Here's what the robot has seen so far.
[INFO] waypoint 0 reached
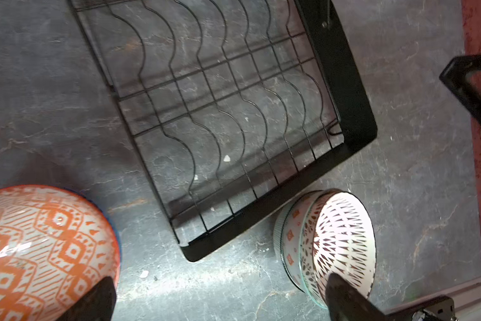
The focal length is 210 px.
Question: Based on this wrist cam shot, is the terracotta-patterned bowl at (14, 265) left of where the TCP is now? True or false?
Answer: True

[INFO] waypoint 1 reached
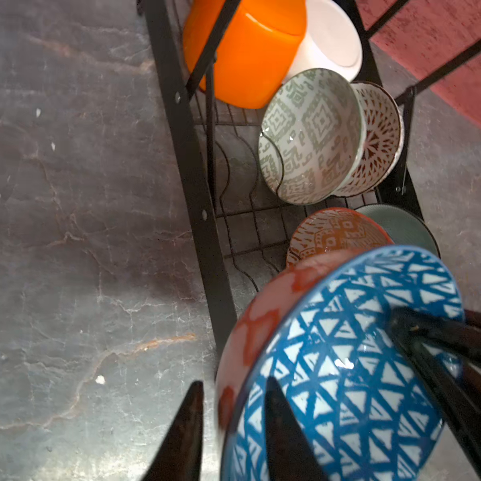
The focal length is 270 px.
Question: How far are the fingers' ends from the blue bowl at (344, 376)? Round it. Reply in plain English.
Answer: I'd put it at 8 centimeters.

